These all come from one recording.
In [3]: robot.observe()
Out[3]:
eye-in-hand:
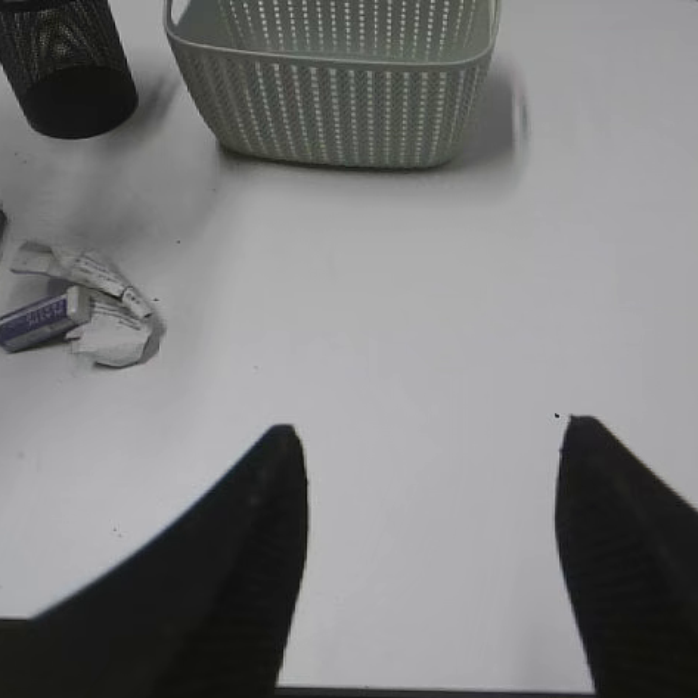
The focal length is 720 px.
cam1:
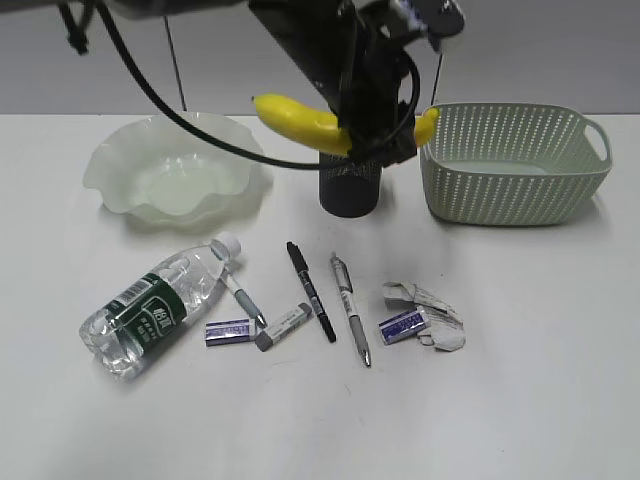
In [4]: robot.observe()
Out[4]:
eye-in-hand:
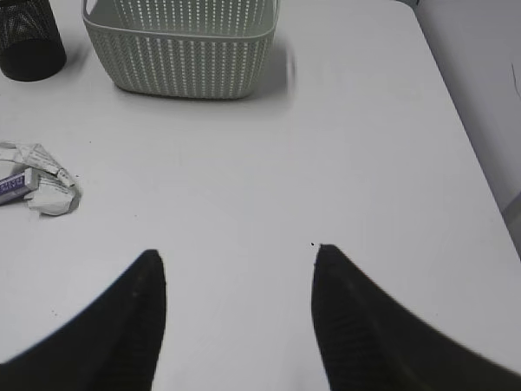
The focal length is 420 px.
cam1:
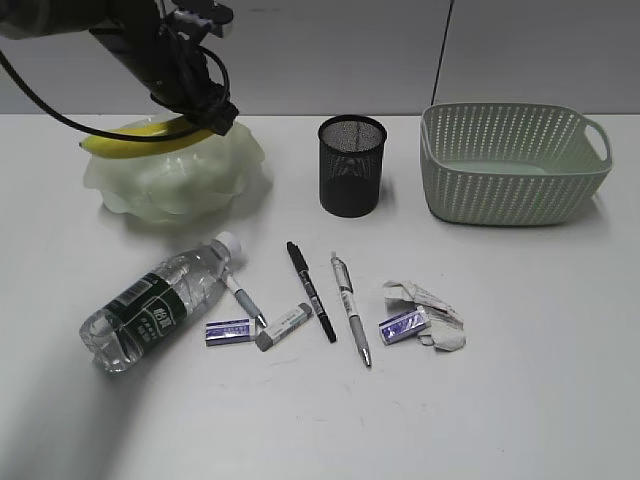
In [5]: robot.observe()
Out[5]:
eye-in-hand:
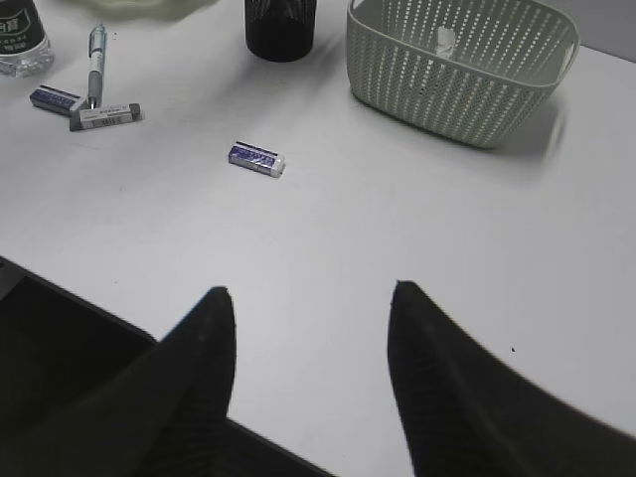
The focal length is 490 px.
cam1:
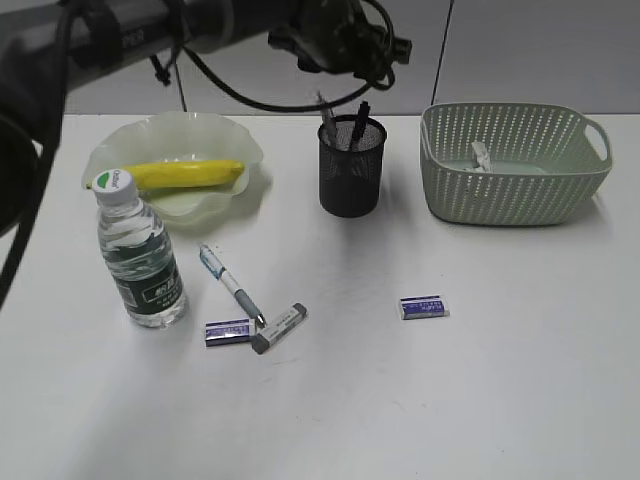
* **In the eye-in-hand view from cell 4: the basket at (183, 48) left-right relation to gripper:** Left.
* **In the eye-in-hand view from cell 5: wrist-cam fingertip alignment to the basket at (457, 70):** Right 0.126 meters; up 0.018 meters.
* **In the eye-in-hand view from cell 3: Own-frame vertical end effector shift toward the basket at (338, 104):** Up.
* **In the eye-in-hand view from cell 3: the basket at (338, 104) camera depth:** 0.441 meters.
